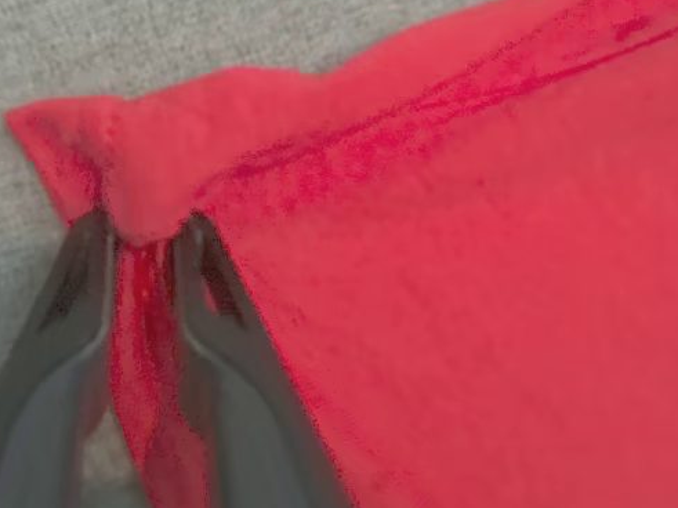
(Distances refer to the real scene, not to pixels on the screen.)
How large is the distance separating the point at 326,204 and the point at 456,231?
2.2 cm

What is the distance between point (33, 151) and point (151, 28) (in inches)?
0.97

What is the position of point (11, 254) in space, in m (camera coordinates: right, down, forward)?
(-0.041, 0.001, 0.079)

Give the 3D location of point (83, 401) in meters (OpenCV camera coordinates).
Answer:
(-0.026, 0.016, 0.068)

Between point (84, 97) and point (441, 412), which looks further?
point (441, 412)

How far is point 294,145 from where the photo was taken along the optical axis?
0.102 meters

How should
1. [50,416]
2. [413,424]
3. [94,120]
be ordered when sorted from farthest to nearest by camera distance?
[413,424] > [94,120] > [50,416]

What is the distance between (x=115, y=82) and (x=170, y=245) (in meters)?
0.024

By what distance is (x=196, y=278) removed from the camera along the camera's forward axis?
0.084 m

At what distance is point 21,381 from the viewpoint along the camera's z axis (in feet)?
0.215

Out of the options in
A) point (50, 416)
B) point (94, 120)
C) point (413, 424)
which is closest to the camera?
point (50, 416)

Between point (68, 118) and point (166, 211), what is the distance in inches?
0.73

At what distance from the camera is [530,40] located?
0.124m

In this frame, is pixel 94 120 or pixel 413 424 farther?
pixel 413 424

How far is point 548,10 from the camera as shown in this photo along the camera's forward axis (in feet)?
0.407

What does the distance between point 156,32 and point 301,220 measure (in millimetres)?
35

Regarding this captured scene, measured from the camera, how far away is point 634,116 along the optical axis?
13.2cm

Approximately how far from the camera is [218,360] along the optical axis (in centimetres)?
7.5

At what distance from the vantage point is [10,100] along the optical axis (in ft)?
0.262

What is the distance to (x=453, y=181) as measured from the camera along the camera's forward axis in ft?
0.375

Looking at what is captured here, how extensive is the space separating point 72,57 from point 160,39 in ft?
0.043

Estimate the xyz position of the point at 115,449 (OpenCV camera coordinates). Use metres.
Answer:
(-0.029, 0.027, 0.088)

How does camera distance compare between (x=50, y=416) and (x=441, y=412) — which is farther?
(x=441, y=412)
